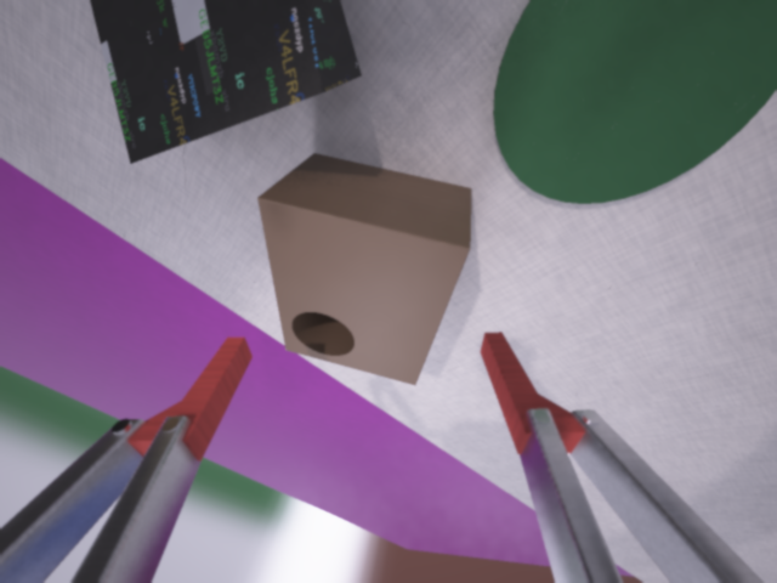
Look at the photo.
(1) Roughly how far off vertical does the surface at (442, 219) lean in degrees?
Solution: Roughly 0 degrees.
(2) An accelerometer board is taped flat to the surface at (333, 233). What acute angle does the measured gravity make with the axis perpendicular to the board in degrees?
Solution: Roughly 0 degrees.
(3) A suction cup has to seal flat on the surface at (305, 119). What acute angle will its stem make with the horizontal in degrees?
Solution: Roughly 90 degrees.
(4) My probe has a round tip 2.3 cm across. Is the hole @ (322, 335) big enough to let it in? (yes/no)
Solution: Yes.
